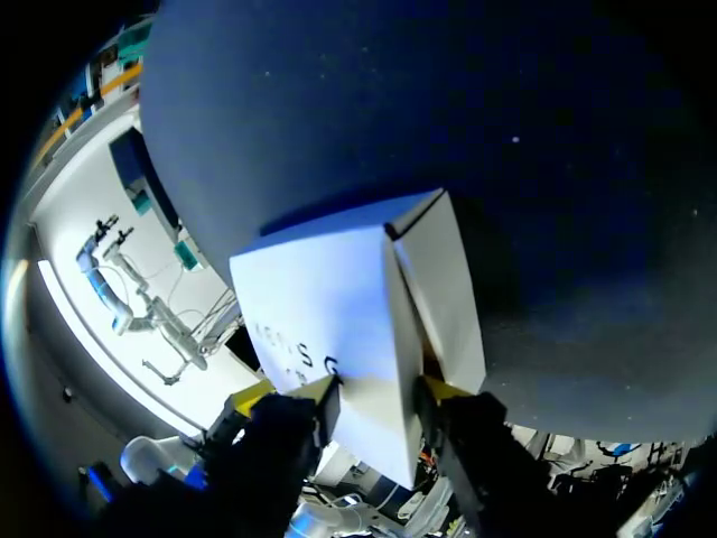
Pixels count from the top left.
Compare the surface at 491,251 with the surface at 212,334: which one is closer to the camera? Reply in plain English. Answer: The surface at 491,251, I think.
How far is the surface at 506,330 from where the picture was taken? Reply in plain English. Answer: 4.5 inches or so.
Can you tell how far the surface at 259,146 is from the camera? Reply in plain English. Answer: I'd estimate 4.7 inches.
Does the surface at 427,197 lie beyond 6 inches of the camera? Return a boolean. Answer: False
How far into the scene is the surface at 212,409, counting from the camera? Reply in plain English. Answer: That's 91.0 inches.
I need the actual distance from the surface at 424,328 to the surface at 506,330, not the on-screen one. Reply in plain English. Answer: They're about 2.4 inches apart.
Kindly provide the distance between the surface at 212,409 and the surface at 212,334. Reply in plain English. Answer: approx 73.0 inches
